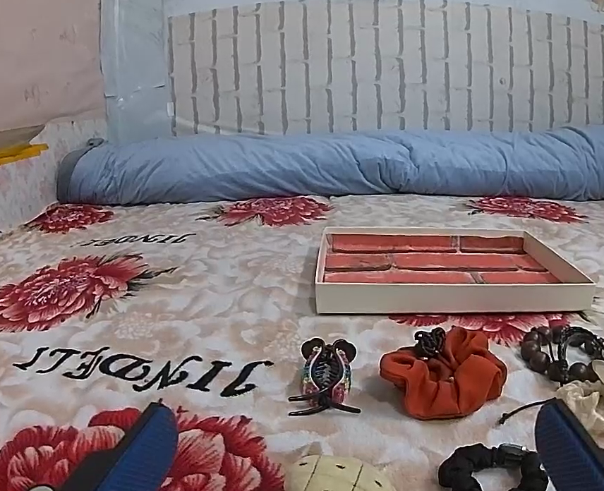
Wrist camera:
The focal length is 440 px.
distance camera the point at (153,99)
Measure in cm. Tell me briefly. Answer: Looking through the camera, the point at (153,99) is about 147.5 cm away.
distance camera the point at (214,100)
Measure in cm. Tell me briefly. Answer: Looking through the camera, the point at (214,100) is about 148.0 cm away.
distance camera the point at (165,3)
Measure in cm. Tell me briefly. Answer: Looking through the camera, the point at (165,3) is about 138.2 cm away.
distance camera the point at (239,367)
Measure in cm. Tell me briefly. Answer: Looking through the camera, the point at (239,367) is about 37.3 cm away.
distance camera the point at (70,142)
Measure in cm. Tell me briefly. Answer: Looking through the camera, the point at (70,142) is about 121.4 cm away.
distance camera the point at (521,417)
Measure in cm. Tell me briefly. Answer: Looking through the camera, the point at (521,417) is about 26.8 cm away.
